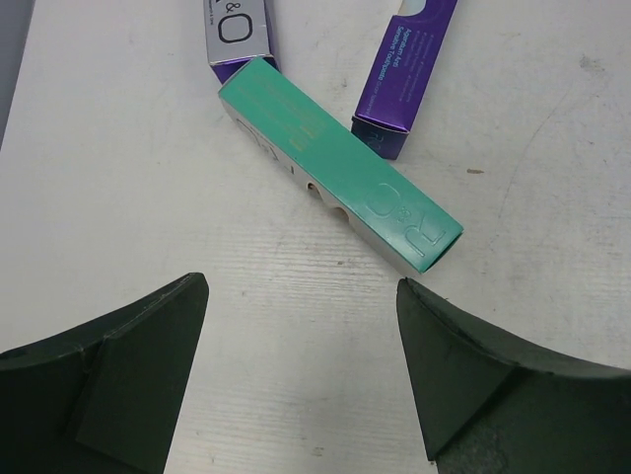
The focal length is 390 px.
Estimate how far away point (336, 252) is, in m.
0.29
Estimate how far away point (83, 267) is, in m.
0.30
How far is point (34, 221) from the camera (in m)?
0.31
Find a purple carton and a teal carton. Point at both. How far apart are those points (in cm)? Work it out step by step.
Purple carton: pixel (397, 81), depth ≈ 25.8 cm
Teal carton: pixel (399, 221), depth ≈ 24.0 cm
Offset across the image ≈ 9.5 cm
Depth offset = 25.8 - 24.0 = 1.8 cm
Distance = sqrt(offset across the image^2 + depth offset^2) = sqrt(9.5^2 + 1.8^2) = 9.7 cm
